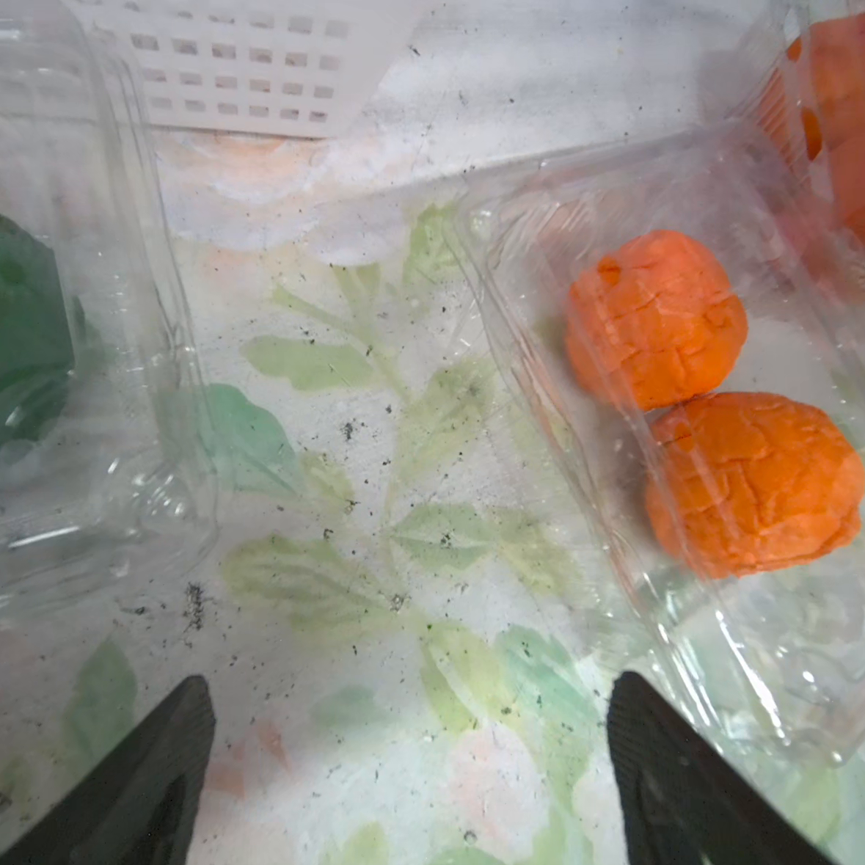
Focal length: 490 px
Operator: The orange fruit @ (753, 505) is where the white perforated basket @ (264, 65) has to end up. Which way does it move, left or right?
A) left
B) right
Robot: B
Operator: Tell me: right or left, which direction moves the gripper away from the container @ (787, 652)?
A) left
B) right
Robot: A
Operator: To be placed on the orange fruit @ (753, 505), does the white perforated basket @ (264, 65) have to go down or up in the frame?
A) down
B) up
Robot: A
